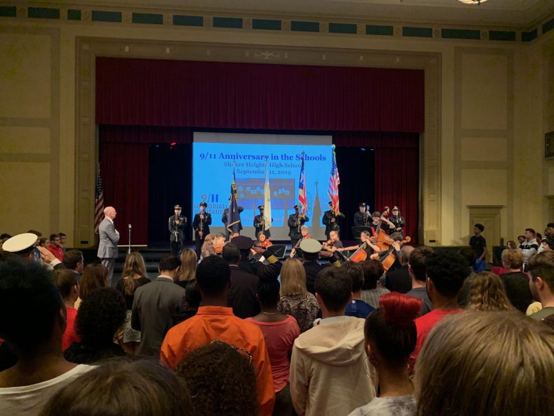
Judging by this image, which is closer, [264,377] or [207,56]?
[264,377]

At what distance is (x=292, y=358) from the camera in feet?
6.93

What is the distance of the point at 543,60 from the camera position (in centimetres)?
1254

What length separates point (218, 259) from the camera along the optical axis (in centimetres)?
235

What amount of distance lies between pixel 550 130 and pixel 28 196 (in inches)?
526

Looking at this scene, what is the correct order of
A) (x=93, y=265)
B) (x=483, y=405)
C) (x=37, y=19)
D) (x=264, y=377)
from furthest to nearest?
1. (x=37, y=19)
2. (x=93, y=265)
3. (x=264, y=377)
4. (x=483, y=405)

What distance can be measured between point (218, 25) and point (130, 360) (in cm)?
1257

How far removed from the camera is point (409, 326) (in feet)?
5.15

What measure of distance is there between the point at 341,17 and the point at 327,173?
163 inches

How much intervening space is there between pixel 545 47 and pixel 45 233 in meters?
13.7

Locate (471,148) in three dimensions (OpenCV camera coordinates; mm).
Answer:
(5383, -1650, 13062)

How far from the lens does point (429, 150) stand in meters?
13.1

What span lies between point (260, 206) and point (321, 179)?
8.03 feet

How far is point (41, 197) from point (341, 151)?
31.1ft

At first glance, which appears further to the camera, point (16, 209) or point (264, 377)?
point (16, 209)

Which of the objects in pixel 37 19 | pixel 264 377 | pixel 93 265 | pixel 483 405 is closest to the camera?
pixel 483 405

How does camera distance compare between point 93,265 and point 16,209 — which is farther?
point 16,209

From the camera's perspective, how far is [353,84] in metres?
12.9

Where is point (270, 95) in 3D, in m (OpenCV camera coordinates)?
(-0.17, -3.01, 12.63)

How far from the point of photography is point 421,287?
2996 mm

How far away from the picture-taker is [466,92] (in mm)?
13047

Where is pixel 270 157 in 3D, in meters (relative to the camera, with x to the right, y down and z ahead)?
(-0.18, -1.38, 12.91)

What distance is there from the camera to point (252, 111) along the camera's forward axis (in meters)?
12.6
